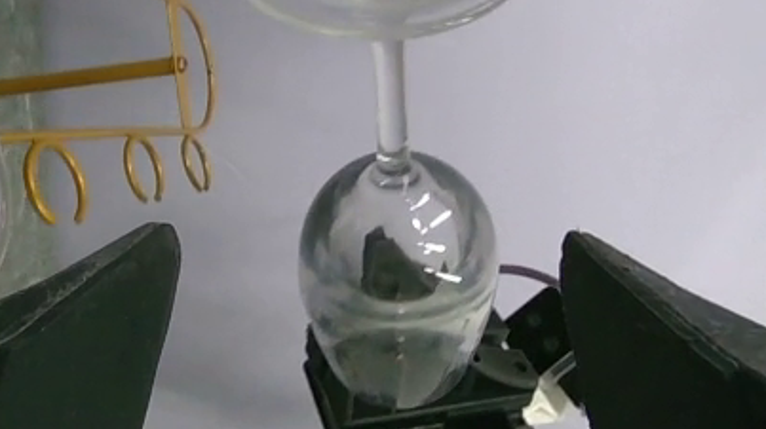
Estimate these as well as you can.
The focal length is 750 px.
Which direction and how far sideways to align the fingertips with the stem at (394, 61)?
right: 0.4 cm
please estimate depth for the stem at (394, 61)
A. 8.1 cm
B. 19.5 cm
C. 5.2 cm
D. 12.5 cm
B. 19.5 cm
